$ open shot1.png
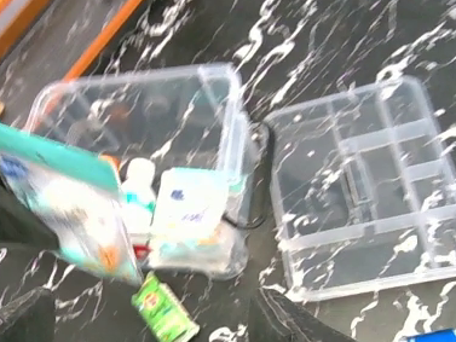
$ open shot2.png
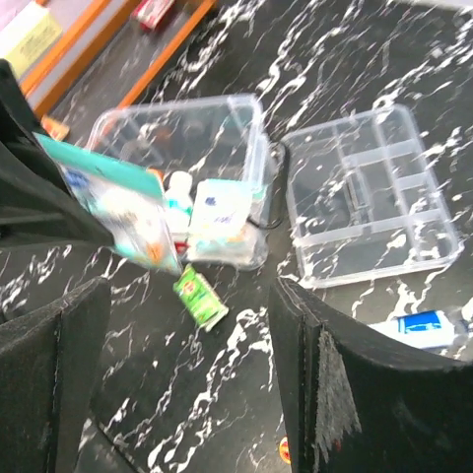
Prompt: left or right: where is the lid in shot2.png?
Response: right

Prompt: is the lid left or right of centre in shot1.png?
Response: right

